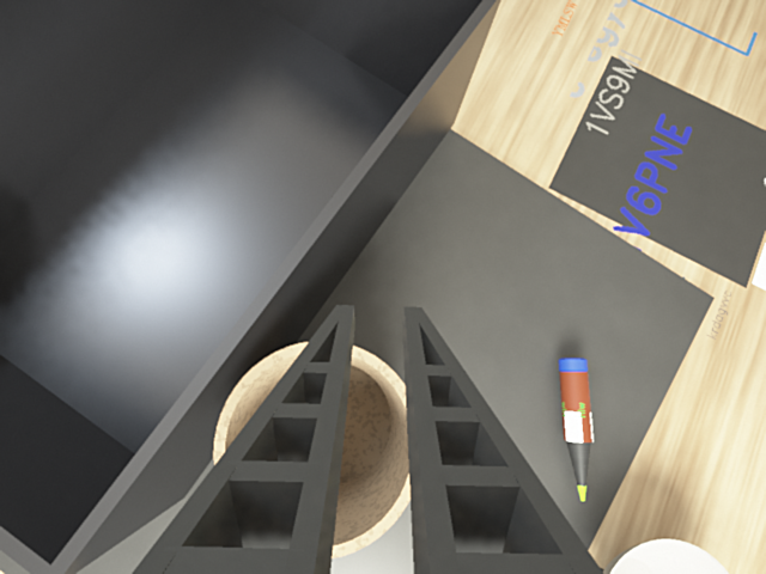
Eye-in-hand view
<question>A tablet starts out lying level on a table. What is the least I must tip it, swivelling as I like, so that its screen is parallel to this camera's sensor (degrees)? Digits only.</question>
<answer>13</answer>
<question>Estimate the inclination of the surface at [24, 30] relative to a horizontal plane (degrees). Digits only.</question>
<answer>90</answer>
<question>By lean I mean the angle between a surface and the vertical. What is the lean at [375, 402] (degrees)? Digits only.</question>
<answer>90</answer>
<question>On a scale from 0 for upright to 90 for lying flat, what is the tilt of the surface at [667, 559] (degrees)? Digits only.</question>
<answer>32</answer>
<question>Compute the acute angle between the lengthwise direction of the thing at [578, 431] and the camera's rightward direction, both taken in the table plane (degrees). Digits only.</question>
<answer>89</answer>
